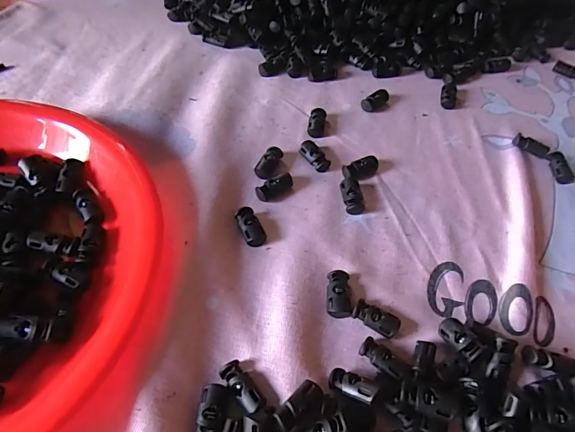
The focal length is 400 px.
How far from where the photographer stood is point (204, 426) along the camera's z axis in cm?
19.4

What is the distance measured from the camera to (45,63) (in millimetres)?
360

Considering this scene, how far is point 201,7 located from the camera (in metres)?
0.403

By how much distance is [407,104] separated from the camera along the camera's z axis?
36.0 cm

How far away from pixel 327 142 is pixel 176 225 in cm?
14.3

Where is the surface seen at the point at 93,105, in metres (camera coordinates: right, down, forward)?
(-0.158, -0.090, 0.323)

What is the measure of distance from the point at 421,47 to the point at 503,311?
0.892 feet

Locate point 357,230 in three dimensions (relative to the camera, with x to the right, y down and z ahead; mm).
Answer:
(48, 10, 277)

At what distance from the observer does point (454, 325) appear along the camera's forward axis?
0.226m

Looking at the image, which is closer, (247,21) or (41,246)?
(41,246)

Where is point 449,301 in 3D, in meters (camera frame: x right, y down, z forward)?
(0.101, 0.054, 0.249)

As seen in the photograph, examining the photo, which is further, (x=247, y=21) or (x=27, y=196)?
(x=247, y=21)

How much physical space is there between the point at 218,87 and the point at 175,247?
0.174 metres

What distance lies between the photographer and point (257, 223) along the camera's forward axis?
26.5 cm

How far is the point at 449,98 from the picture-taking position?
35.8cm

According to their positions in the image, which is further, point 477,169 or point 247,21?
point 247,21

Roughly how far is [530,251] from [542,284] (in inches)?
0.95

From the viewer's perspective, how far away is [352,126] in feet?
1.110

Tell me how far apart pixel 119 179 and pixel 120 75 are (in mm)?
136

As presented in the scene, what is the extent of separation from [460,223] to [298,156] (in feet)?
0.427

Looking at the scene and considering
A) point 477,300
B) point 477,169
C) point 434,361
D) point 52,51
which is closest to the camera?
point 434,361

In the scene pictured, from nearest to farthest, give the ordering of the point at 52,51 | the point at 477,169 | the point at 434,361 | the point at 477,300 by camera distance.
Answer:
1. the point at 434,361
2. the point at 477,300
3. the point at 477,169
4. the point at 52,51

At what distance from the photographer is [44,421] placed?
17.3cm
